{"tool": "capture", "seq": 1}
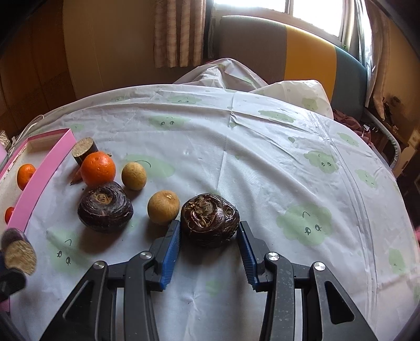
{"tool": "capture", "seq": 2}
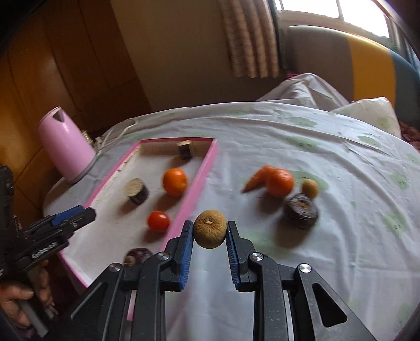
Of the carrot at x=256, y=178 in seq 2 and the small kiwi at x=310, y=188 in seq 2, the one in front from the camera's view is the small kiwi.
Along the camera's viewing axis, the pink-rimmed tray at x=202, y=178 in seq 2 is 235 millimeters out.
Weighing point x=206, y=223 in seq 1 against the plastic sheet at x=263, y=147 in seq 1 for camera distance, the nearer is point x=206, y=223 in seq 1.
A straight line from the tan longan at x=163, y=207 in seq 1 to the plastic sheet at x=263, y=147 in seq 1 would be 144 millimeters long.
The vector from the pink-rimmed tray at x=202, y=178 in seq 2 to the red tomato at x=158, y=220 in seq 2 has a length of 89 millimeters.
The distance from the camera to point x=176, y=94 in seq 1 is 299 millimeters.
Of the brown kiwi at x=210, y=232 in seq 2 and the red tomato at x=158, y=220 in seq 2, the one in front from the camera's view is the brown kiwi.
